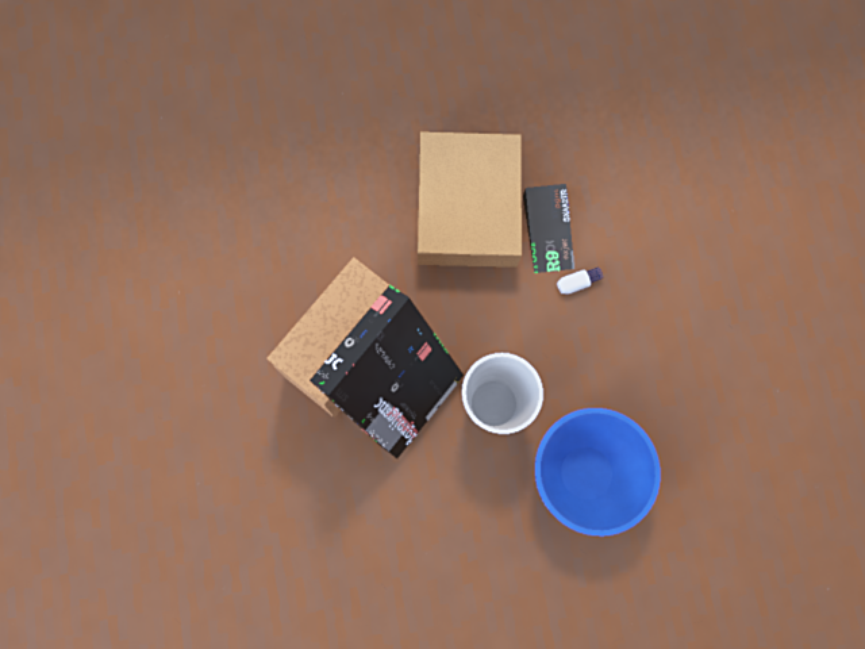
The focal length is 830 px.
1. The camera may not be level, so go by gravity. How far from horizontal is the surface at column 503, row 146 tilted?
0°
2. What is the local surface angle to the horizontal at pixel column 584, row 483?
0°
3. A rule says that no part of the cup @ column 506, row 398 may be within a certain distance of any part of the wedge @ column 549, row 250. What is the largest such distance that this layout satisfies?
11.4 cm
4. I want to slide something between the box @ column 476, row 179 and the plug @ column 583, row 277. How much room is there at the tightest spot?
4.4 cm
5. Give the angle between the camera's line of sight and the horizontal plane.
77°
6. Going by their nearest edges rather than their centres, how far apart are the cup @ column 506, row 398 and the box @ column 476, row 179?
10.8 cm
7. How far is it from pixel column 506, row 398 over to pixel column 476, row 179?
21.7 cm
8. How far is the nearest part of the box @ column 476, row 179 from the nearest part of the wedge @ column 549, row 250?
0.7 cm
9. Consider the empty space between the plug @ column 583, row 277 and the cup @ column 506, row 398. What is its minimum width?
10.4 cm
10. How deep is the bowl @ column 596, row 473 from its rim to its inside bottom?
4.8 cm
